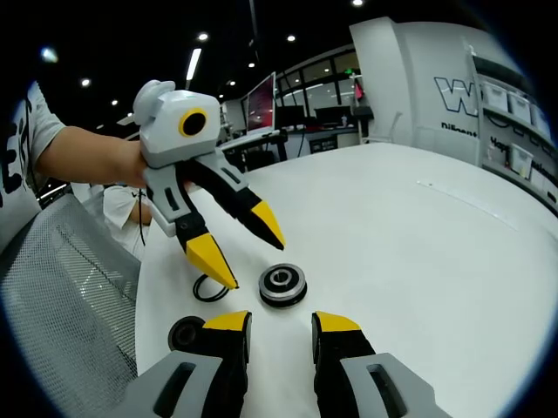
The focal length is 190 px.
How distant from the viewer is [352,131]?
193.7 cm

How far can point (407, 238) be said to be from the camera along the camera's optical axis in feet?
0.641

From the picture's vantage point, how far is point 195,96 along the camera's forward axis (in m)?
0.121

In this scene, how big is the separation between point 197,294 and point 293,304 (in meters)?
0.104

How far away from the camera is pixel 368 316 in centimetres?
12.5

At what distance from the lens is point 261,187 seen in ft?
1.407

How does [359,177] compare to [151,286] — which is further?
[359,177]

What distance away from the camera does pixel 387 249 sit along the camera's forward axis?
18.7 cm

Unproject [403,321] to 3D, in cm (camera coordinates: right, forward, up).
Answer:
(10.0, 11.0, -8.3)

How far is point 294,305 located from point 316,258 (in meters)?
0.064

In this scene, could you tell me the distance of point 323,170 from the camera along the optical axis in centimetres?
48.0

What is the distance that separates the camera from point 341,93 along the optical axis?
265.2 cm

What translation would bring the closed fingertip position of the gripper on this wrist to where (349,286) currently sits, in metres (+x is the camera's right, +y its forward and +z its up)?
(0.059, 0.031, 0.000)

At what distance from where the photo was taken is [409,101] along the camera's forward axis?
1298mm

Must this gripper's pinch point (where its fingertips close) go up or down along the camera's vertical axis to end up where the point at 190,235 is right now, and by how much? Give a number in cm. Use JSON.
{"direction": "up", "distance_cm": 5.1}

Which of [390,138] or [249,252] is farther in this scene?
[390,138]

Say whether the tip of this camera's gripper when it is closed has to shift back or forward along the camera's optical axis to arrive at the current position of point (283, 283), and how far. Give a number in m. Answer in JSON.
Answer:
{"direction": "forward", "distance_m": 0.022}

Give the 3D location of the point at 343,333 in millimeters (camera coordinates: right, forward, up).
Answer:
(31, 76, -56)

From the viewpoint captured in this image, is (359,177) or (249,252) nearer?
(249,252)

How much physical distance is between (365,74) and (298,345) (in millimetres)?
2645

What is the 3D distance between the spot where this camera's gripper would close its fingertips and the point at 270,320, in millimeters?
30

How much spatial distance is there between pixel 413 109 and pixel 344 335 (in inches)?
89.86

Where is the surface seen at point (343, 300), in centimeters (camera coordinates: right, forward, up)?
(5.4, 14.5, -7.0)

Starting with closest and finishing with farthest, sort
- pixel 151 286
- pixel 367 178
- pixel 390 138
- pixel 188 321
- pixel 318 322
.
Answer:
1. pixel 318 322
2. pixel 188 321
3. pixel 151 286
4. pixel 367 178
5. pixel 390 138

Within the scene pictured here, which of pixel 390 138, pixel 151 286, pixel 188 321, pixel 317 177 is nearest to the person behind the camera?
pixel 188 321

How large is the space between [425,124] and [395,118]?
0.380m

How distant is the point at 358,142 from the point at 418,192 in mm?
2076
